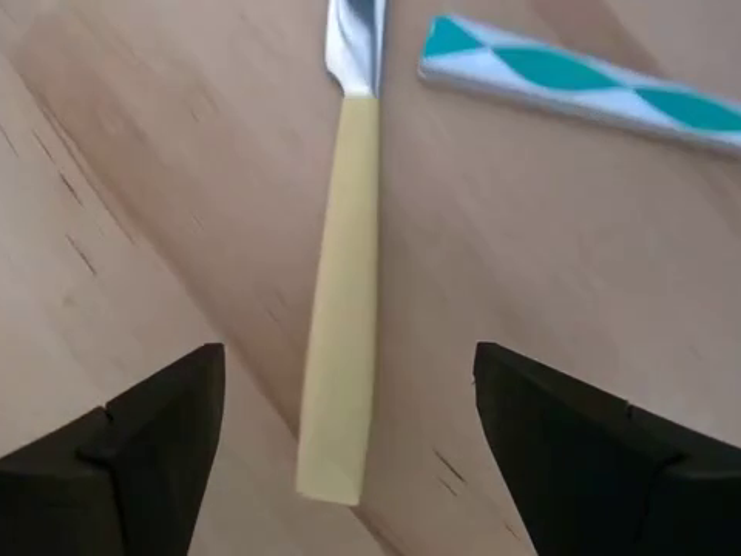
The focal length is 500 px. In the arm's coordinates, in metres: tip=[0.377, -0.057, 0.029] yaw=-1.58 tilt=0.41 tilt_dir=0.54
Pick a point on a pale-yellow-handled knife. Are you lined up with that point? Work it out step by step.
Pale-yellow-handled knife: at (340, 309)
Spot straight below the gripper: (369, 349)
Gap right in the image: about -0.008 m
Gap up in the image: about 0.011 m
Image right, in the arm's axes = (cos(yaw), sin(yaw)) = (cos(-1.58), sin(-1.58)) = (-0.009, -1.000)
Image up, in the arm's axes = (-sin(yaw), cos(yaw)) = (1.000, -0.009)
Move = gap right * image right + gap up * image up = -0.008 * (-0.009, -1.000) + 0.011 * (1.000, -0.009) = (0.011, 0.008) m
Goal = tip + move = (0.377, -0.057) + (0.011, 0.008) = (0.388, -0.049) m
Distance to move = sqrt(0.011^2 + 0.008^2) = 0.014 m
Lined up (within 0.02 m)? 0.014 < 0.02, so yes
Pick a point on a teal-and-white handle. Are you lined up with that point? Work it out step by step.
Teal-and-white handle: at (612, 93)
Spot straight below the gripper: (369, 349)
Gap right in the image: about 0.061 m
Gap up in the image: about 0.066 m
Image right, in the arm's axes = (cos(yaw), sin(yaw)) = (cos(-1.58), sin(-1.58)) = (-0.009, -1.000)
Image up, in the arm's axes = (-sin(yaw), cos(yaw)) = (1.000, -0.009)
Move = gap right * image right + gap up * image up = 0.061 * (-0.009, -1.000) + 0.066 * (1.000, -0.009) = (0.065, -0.062) m
Goal = tip + move = (0.377, -0.057) + (0.065, -0.062) = (0.442, -0.119) m
Distance to move = sqrt(0.065^2 + (-0.062)^2) = 0.090 m
Lined up (within 0.02 m)? 0.090 >= 0.02, so no
